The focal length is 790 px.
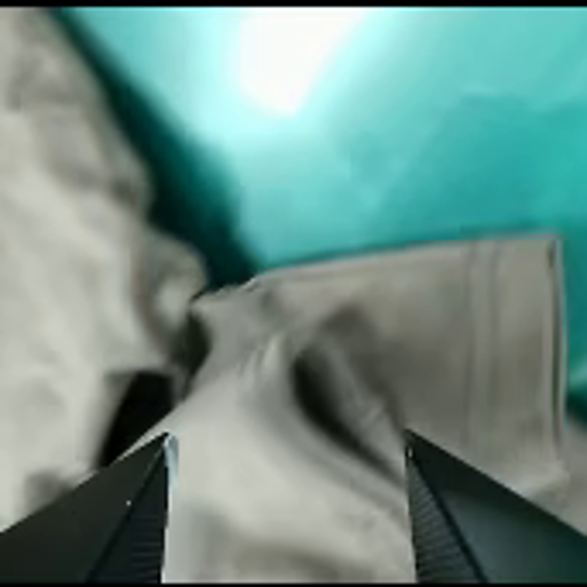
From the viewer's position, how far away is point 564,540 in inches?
4.71

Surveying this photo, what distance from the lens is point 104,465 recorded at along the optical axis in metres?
0.227

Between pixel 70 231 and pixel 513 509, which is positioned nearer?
pixel 513 509

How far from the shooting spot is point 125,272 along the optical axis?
0.738 feet

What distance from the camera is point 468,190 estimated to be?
0.651ft

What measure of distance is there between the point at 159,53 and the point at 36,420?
117 millimetres

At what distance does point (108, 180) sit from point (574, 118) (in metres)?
0.123

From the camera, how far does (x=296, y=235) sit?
222 mm

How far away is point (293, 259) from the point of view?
0.741 ft

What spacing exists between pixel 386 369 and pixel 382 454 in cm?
2.2

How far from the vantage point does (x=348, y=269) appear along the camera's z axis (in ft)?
0.695

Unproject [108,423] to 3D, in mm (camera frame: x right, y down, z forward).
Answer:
(-54, 38, 226)

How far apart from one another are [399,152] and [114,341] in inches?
3.78

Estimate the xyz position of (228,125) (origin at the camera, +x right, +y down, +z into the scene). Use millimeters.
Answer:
(-18, -45, 215)

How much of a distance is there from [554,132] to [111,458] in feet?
0.484

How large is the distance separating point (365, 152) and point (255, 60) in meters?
0.037

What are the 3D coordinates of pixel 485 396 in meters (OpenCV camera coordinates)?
(0.049, 0.027, 0.204)

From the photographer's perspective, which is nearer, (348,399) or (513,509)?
(513,509)

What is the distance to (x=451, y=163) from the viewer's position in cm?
19.7

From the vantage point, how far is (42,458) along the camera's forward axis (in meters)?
0.236

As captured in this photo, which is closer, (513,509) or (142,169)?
(513,509)
